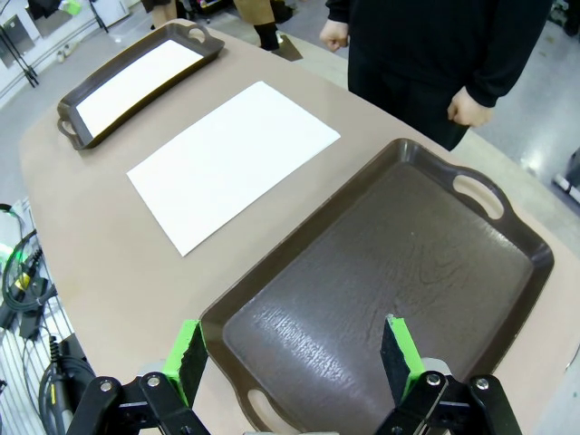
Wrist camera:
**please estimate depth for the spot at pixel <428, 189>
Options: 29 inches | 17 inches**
17 inches

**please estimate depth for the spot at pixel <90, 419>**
3 inches

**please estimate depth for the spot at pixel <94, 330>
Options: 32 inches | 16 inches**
16 inches

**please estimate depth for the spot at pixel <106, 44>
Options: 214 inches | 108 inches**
108 inches

